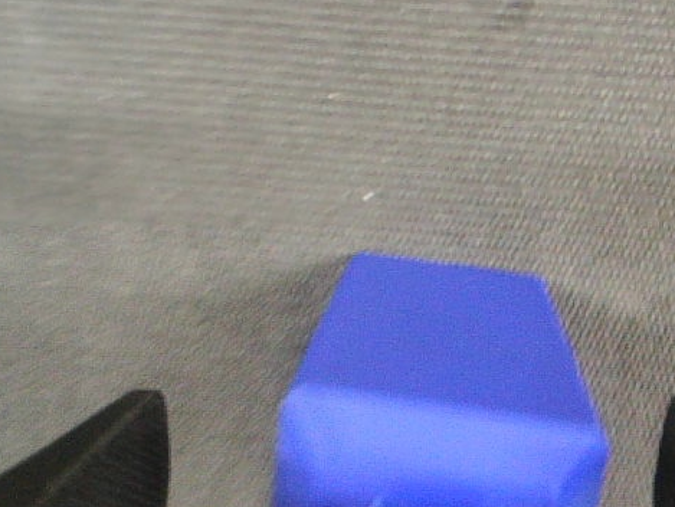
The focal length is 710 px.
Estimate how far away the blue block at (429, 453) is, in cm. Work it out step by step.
Real span ≈ 4.5 cm
Endpoints: (278, 442), (603, 467)
Apparent span = sqrt((603 - 278)^2 + (467 - 442)^2) = 326 px
Depth = focal length * real span / apparent span = 710 * 4.5 / 326 = 9.8 cm
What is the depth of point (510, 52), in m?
0.162
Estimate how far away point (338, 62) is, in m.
0.164
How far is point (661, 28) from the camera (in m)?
0.158
